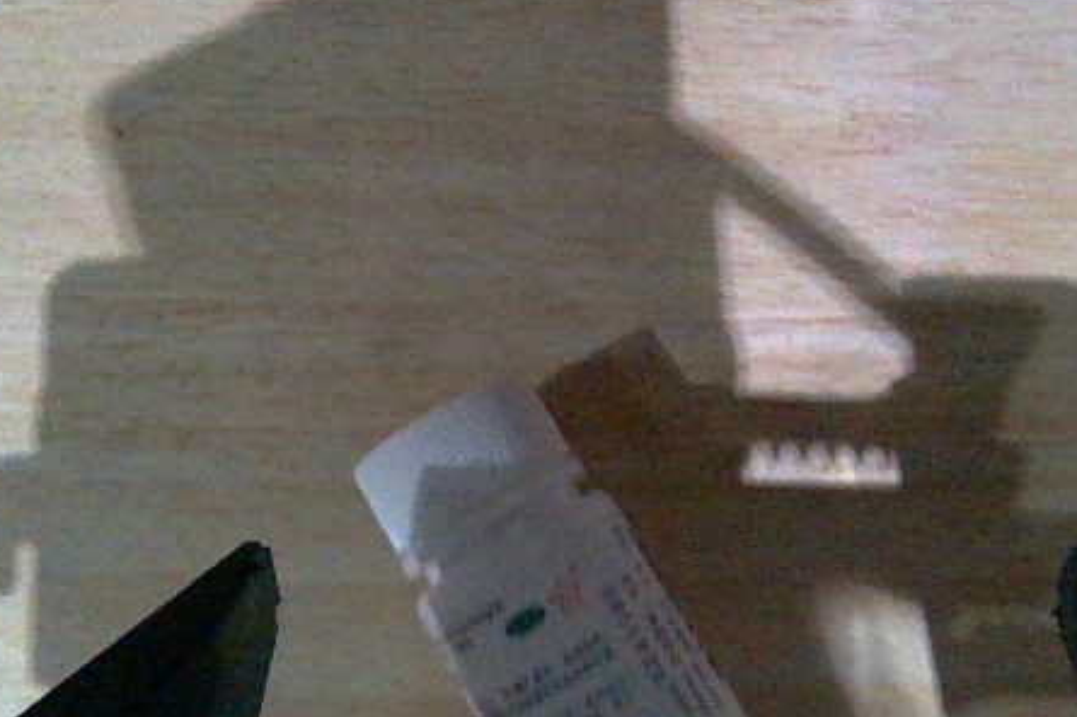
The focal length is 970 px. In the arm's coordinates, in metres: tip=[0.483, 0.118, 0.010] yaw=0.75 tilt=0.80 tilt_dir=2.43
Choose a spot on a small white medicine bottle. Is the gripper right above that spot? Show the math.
Small white medicine bottle: pixel (550, 621)
Going straight down, the gripper lands at: (662, 586)
Offset right in the picture ≈ -0.012 m
Offset up in the picture ≈ -0.004 m
Picture right, in the arm's axes = (cos(yaw), sin(yaw)) = (cos(0.75), sin(0.75)) = (0.732, 0.682)
Picture up, in the arm's axes = (-sin(yaw), cos(yaw)) = (-0.682, 0.732)
Move = offset right × picture right + offset up × picture up = -0.012 × (0.732, 0.682) + (-0.004) × (-0.682, 0.732) = (-0.006, -0.011) m
Target = tip + move = (0.483, 0.118) + (-0.006, -0.011) = (0.477, 0.107) m
Distance to move = √((-0.006)² + (-0.011)²) = 0.013 m
Lined up (within 0.02 m)? 0.013 < 0.02, so yes
